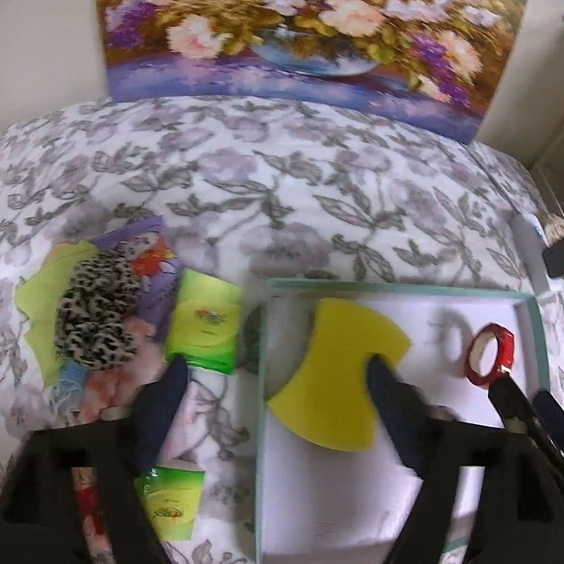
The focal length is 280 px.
[request] Sweeping upward from the bottom border of the picture, would the yellow sponge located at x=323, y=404 be reached after the green tissue pack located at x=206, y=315?
[reply] no
[request] Moving straight at a fixed speed, which of the yellow sponge or the flower painting would take the camera fewer seconds to touch?
[reply] the yellow sponge
[request] If a robot used the yellow sponge's position as its estimate of where the green tissue pack is, which way would that estimate be off in the image, left or right?
[reply] right
[request] Reading this photo right to left, which comes first, the green tissue pack or the yellow sponge?
[reply] the yellow sponge
[request] A person stands in front of the camera, facing it. Which of their hands, left or right, is farther from the leopard-print cloth located at x=92, y=337?
[reply] left
